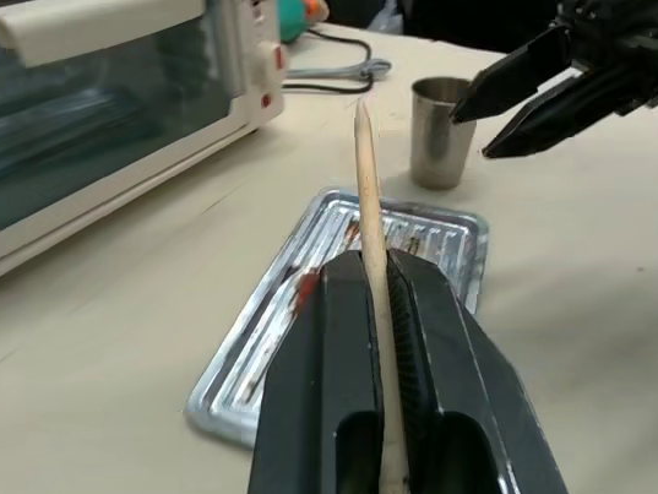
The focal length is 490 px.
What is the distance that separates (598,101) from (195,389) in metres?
0.257

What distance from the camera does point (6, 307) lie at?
322mm

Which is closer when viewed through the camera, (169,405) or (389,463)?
(389,463)

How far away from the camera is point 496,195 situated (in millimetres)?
420

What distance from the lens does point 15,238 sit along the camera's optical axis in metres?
0.304

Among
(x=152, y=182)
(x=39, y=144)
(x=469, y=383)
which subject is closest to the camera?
(x=469, y=383)

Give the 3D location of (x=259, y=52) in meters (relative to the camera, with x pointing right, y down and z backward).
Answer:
(-0.061, -0.169, -0.412)

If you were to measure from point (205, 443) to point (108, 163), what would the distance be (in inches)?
8.52

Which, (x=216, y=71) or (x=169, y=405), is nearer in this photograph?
(x=169, y=405)

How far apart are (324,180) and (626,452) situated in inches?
11.94

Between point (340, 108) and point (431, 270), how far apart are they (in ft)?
1.685

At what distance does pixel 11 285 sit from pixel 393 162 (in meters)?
0.330

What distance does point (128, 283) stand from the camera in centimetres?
33.8

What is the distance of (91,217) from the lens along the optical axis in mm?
348

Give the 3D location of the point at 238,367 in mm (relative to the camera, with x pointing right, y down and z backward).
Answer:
(-51, 68, -272)

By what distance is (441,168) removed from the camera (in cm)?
40.6

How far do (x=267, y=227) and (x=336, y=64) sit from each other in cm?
38.5

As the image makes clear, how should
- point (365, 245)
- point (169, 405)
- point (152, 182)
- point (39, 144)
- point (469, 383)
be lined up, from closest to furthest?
point (469, 383)
point (365, 245)
point (169, 405)
point (39, 144)
point (152, 182)

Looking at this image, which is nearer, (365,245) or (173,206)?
(365,245)

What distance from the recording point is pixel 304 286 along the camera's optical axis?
0.325 metres

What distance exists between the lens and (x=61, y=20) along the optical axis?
0.809 ft

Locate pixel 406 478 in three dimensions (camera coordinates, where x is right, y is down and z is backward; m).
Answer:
(0.011, 0.033, -0.068)

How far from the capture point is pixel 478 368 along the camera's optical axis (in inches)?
2.55
